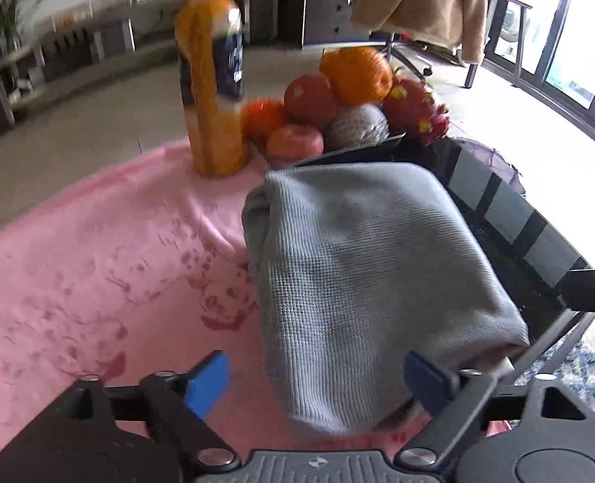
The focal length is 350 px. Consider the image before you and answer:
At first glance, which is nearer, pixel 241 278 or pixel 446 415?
pixel 446 415

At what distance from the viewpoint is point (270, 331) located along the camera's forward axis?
0.775ft

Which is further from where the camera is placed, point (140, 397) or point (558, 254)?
point (558, 254)

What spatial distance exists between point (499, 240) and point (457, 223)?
0.237 meters

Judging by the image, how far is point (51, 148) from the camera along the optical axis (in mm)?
1312

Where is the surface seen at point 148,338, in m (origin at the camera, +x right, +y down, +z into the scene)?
(-0.159, 0.099, 0.330)

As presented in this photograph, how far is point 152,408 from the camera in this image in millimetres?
77

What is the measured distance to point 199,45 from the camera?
1.113 ft

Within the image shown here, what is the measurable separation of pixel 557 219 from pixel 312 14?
1.844 m

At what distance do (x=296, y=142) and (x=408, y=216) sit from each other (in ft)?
0.756

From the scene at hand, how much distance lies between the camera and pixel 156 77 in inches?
69.44

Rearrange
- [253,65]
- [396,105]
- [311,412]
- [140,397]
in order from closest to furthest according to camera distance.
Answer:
[140,397]
[311,412]
[396,105]
[253,65]

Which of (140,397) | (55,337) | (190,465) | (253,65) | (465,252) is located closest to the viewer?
(190,465)

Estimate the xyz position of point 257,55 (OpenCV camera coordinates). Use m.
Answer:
(-0.270, -1.189, 1.968)

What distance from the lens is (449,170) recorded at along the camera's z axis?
0.531 m

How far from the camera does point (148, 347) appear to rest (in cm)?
32.3

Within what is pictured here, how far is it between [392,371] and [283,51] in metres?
2.254

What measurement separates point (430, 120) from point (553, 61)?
2.214m

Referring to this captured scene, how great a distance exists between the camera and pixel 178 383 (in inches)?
3.73

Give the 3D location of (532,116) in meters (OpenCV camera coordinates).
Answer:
(1.450, -0.837, 1.708)

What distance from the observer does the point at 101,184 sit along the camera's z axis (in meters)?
0.485

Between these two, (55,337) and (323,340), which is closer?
(323,340)

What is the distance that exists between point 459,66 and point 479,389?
2.683m
